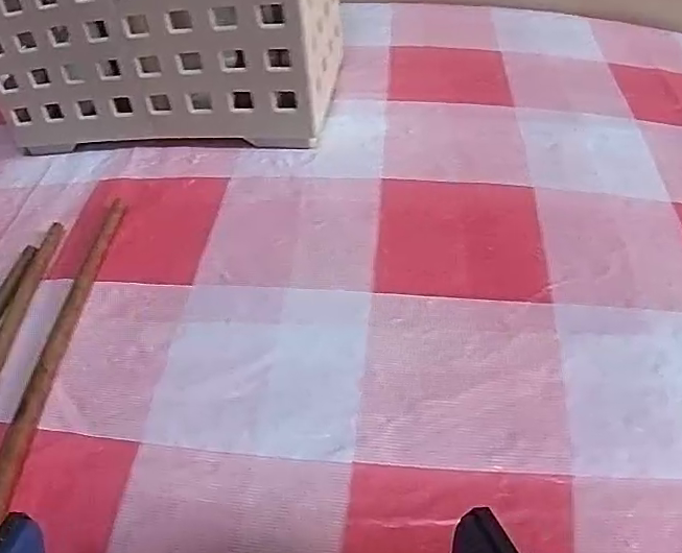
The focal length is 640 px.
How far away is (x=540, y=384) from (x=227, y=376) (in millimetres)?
88

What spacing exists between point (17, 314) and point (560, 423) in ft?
0.564

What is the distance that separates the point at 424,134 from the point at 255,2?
0.087 m

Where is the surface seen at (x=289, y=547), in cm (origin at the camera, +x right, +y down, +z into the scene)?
(-1.1, 6.3, 14.1)

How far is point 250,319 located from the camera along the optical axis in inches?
7.55

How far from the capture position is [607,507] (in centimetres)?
14.3

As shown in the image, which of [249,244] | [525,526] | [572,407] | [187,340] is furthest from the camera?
[249,244]

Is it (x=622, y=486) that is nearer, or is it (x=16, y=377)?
(x=622, y=486)

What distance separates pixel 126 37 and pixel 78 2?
0.023 meters

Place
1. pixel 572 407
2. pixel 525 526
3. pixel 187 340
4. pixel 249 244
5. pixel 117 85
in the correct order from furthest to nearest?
1. pixel 117 85
2. pixel 249 244
3. pixel 187 340
4. pixel 572 407
5. pixel 525 526

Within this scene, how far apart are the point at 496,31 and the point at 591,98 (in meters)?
0.076

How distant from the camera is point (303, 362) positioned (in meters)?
0.179

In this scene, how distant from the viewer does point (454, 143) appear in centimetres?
25.2

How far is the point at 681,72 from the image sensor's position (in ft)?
0.991

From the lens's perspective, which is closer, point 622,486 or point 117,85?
point 622,486

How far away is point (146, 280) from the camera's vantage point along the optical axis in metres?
0.207

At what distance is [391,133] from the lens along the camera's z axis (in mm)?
259

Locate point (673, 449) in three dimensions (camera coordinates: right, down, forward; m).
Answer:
(0.091, 0.043, 0.153)

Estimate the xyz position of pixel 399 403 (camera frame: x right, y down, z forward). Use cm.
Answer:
(1.6, 3.3, 16.8)

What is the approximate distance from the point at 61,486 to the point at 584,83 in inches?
10.96

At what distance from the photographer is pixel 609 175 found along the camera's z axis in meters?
0.236

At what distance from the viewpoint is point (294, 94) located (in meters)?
0.239
